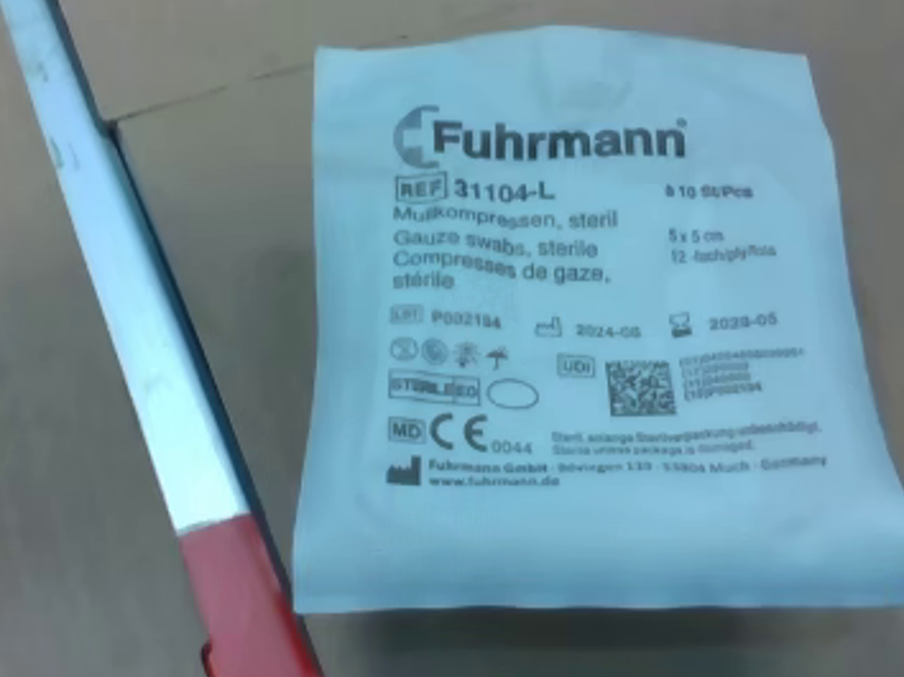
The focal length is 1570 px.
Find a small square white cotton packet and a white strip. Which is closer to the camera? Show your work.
Small square white cotton packet: pixel (593, 394), depth ≈ 19.8 cm
White strip: pixel (190, 458), depth ≈ 23.0 cm
Compare the depths: 19.8 < 23.0
Closer to the camera: small square white cotton packet
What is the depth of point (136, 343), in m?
0.241
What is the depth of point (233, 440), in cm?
23.1
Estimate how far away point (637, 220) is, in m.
0.211
